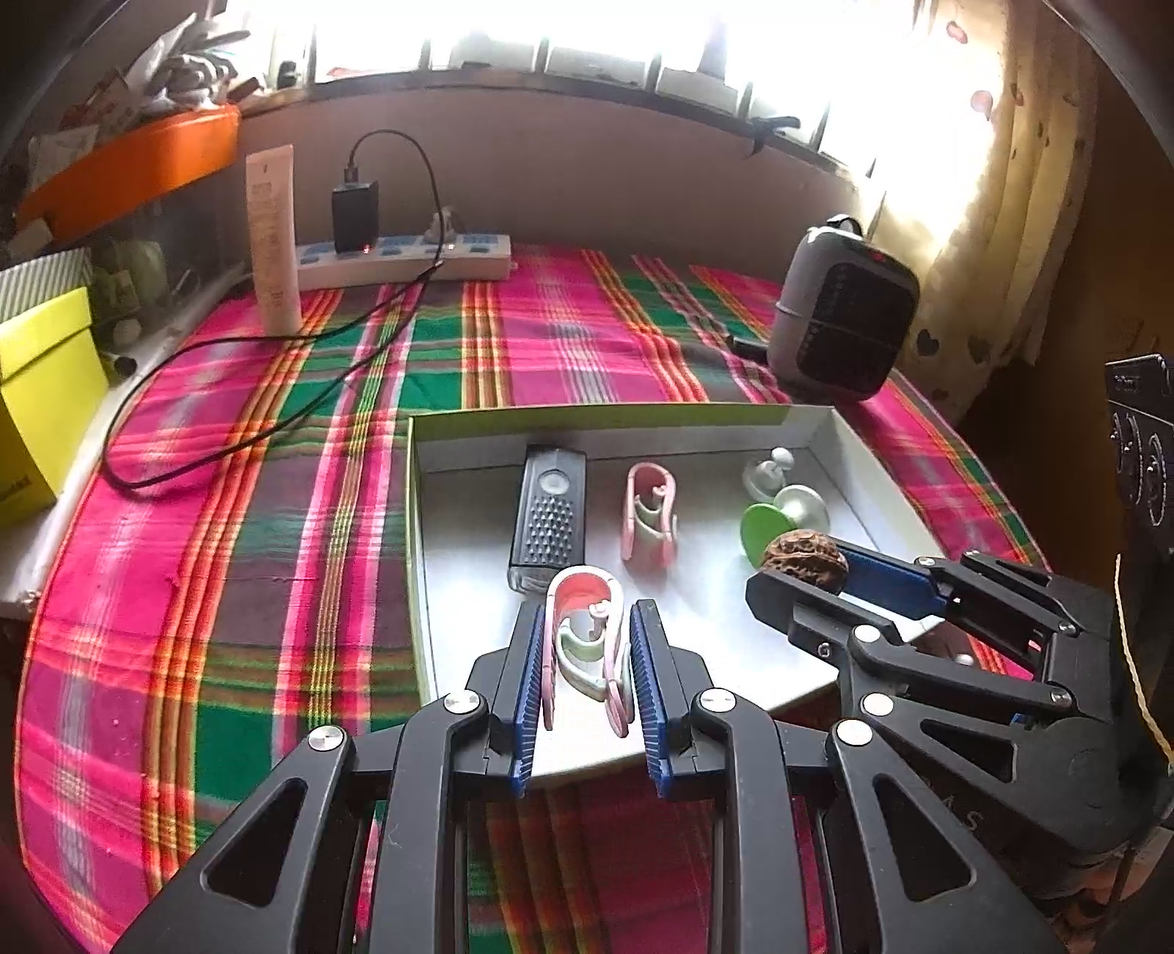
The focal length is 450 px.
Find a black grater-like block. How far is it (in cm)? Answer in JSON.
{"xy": [549, 514], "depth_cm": 16.9}
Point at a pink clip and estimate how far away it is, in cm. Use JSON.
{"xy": [588, 610], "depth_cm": 12.4}
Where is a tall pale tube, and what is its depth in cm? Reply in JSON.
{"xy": [274, 243], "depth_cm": 21.7}
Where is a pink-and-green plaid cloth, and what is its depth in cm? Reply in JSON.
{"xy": [294, 441], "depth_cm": 20.3}
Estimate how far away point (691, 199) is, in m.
0.487
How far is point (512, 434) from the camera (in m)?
0.199
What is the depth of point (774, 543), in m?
0.149
